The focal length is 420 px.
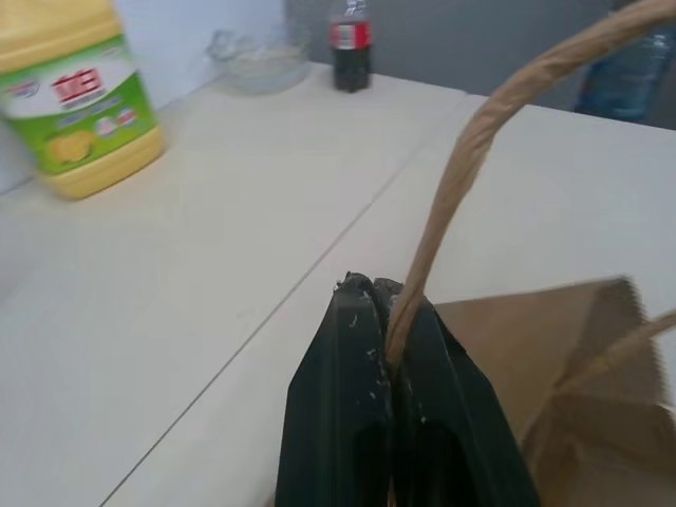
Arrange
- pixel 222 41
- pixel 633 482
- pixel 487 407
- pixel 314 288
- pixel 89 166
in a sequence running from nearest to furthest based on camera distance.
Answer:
pixel 487 407 < pixel 633 482 < pixel 314 288 < pixel 89 166 < pixel 222 41

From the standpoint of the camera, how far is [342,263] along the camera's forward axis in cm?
37.7

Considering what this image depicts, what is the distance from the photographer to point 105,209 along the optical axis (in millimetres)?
462

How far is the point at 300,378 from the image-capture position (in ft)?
0.212

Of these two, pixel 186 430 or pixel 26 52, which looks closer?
pixel 186 430

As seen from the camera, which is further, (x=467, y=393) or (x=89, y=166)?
(x=89, y=166)

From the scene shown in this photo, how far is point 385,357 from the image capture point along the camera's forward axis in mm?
64

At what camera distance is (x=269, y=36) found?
0.724m

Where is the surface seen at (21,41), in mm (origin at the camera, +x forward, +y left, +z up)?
(371, 284, 192)

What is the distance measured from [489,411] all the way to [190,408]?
27.3 cm

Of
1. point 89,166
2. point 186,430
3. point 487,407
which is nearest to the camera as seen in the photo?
point 487,407

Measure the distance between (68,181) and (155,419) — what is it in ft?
1.027

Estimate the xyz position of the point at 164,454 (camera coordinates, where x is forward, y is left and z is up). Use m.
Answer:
(0.265, 0.111, -0.129)

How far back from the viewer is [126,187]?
0.491 metres

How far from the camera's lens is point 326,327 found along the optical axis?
73mm

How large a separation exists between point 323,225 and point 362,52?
31.2cm

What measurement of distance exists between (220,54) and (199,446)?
0.606 m

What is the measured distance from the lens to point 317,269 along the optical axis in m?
0.374

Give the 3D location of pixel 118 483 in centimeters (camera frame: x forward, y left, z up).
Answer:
(25.4, 13.5, -14.2)

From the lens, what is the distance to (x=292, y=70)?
645mm

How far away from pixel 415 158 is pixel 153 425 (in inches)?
14.79

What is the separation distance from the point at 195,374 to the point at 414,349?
0.278 meters

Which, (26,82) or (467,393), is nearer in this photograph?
(467,393)
